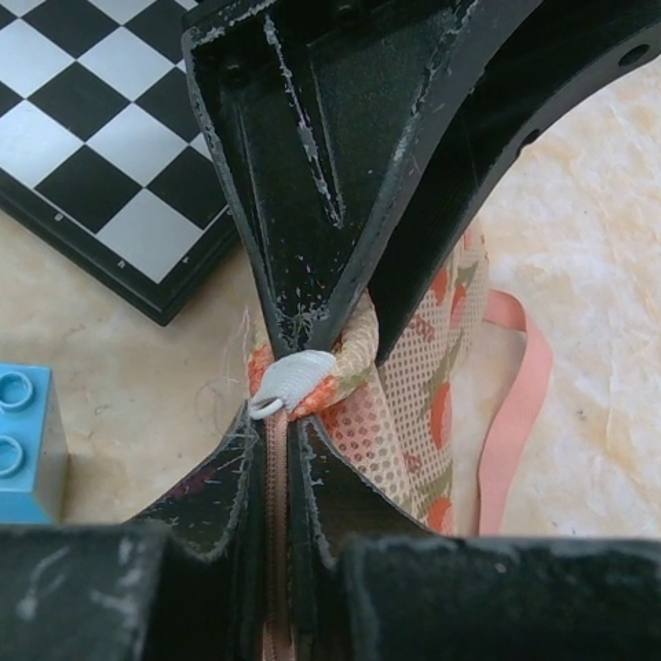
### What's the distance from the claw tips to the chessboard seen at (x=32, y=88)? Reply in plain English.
About 0.233 m straight-line.

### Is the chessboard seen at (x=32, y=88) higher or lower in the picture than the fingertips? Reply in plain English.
The chessboard seen at (x=32, y=88) is higher in the picture.

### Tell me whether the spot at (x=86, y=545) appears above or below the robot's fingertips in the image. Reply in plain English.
The spot at (x=86, y=545) appears below the robot's fingertips in the image.

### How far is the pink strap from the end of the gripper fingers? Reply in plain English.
The fingertips are 0.212 m from the pink strap.

